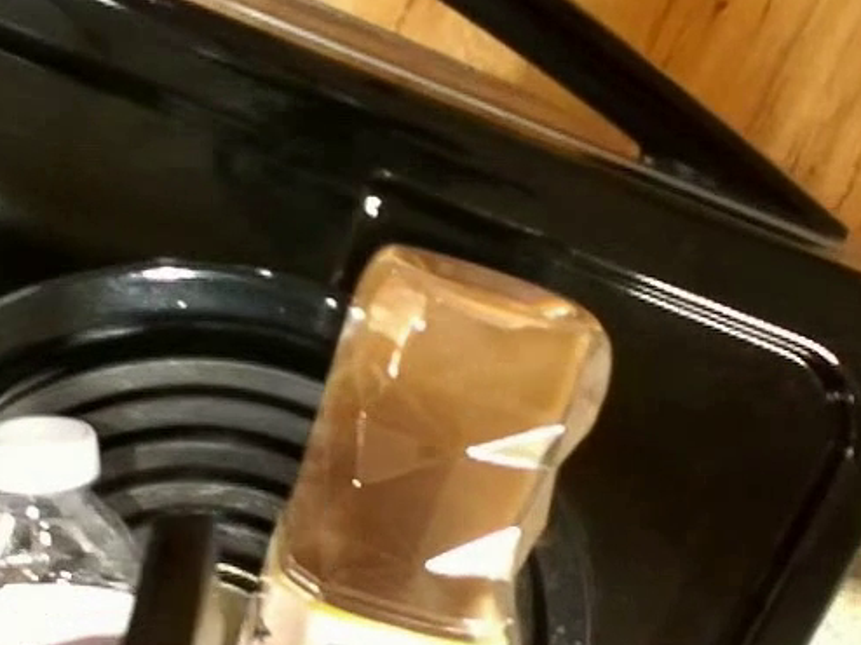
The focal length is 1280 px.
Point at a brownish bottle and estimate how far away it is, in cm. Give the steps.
Position in the image: (467, 377)
Endpoints: (298, 478), (521, 563)
Size in the image = sqrt((521 - 298)^2 + (563 - 478)^2) = 239 px
Actual size: about 6.0 cm
Distance = focal length * actual size / size in the image = 1280 * 6.0 / 239 = 32.1 cm
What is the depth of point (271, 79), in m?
0.33
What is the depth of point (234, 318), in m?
0.35
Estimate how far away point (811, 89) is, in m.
1.17
